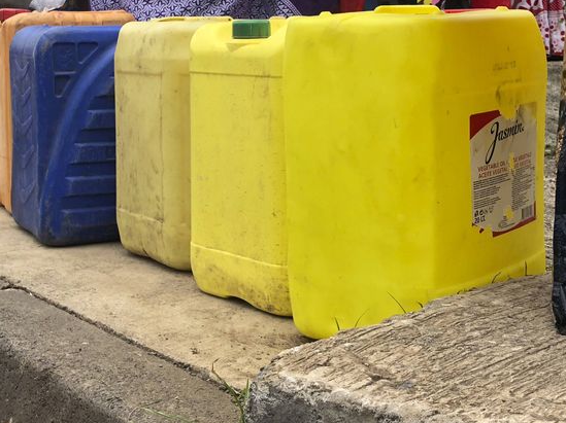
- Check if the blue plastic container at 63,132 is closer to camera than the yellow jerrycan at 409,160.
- Nope.
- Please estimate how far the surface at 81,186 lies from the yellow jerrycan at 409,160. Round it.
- Around 0.7 meters.
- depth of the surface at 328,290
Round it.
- Around 1.6 meters.
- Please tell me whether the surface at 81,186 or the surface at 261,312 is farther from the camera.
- The surface at 81,186.
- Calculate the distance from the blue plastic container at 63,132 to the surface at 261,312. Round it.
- Around 0.5 meters.
